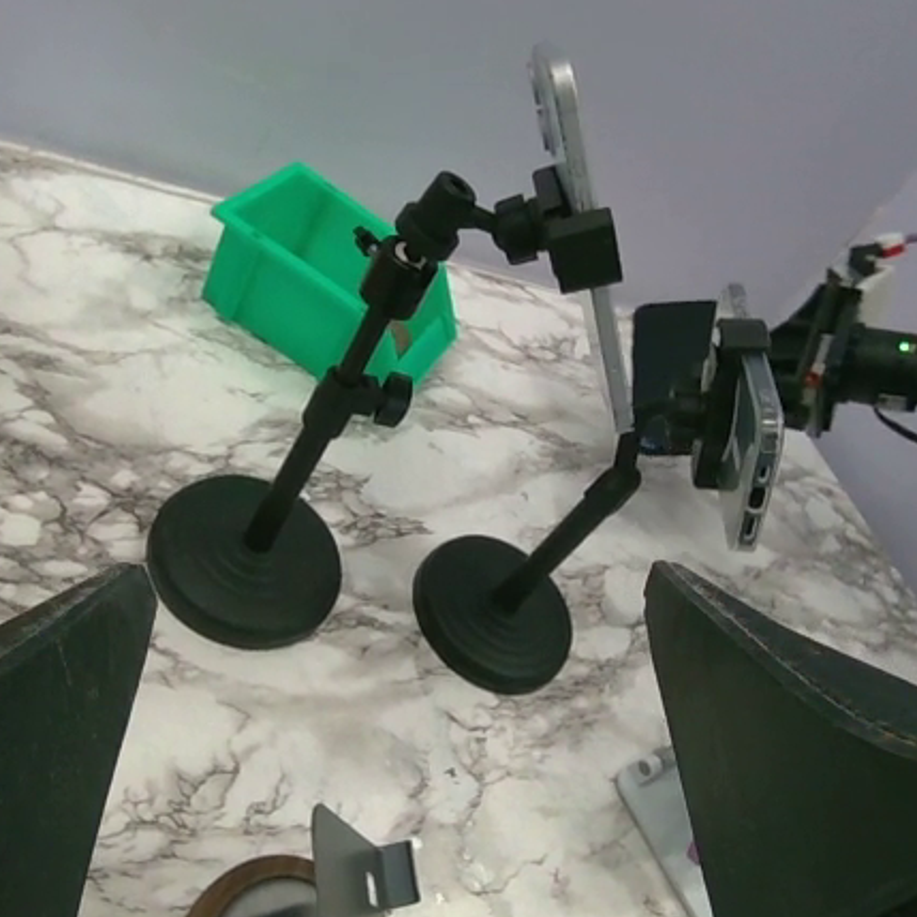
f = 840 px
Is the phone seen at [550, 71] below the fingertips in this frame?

No.

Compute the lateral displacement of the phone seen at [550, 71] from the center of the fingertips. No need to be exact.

Right by 4 cm.

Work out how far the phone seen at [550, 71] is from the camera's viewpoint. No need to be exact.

28 cm.

